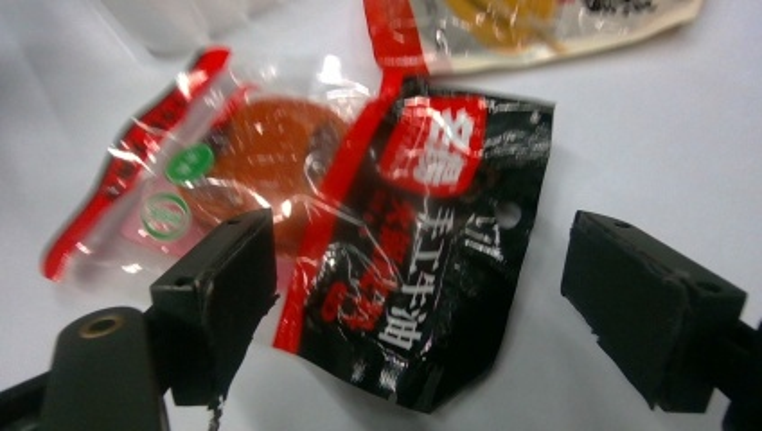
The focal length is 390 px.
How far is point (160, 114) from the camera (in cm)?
15.7
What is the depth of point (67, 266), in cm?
12.8
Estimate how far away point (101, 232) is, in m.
0.131
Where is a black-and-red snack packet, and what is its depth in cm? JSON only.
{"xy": [425, 209], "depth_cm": 12.3}
